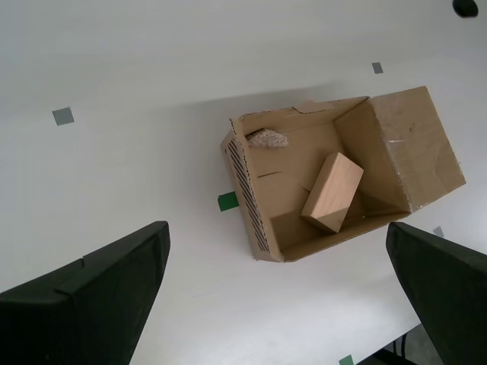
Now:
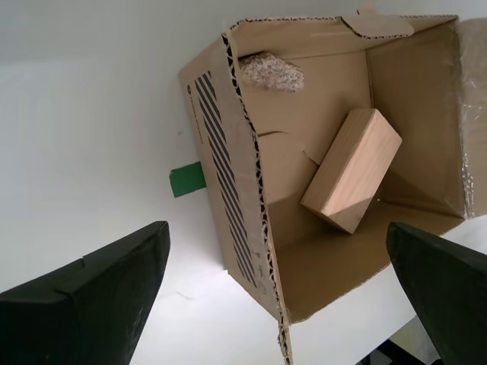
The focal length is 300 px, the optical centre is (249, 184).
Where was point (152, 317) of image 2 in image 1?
[209, 285]
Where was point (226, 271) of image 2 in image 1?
[255, 259]
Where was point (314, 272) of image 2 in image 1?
[306, 248]
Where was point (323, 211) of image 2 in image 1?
[311, 215]
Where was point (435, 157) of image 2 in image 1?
[384, 177]
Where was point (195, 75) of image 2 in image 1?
[227, 143]
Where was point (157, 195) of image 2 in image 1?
[210, 209]
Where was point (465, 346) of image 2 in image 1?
on the gripper
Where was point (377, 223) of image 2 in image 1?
[356, 226]
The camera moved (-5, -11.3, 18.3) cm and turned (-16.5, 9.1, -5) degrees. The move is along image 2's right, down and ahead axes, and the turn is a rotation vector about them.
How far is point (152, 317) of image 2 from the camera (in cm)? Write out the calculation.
Same point in image 1: (209, 285)
Lens distortion: small
With the camera's turn undone = (209, 285) rotated by (16.5, -9.1, 5) degrees = (157, 191)
Disparity in y = 191 - 317 = -126 px
Pixels from centre = 191 - 184 = 7 px
Depth = (focal length * move down - pixels from centre * move ahead) / disparity = (300 * (-11.3) - 7 * 18.3) / (-126) = (-3390 - 128.1) / (-126) = -3518.1 / (-126) = 27.9 cm
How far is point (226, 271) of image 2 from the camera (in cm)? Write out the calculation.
Same point in image 1: (255, 259)
Lens distortion: small
With the camera's turn undone = (255, 259) rotated by (16.5, -9.1, 5) degrees = (205, 169)
Disparity in y = 169 - 271 = -102 px
Pixels from centre = 169 - 184 = -15 px
Depth = (focal length * move down - pixels from centre * move ahead) / disparity = (300 * (-11.3) - (-15) * 18.3) / (-102) = (-3390 - (-274.5)) / (-102) = -3115.5 / (-102) = 30.5 cm
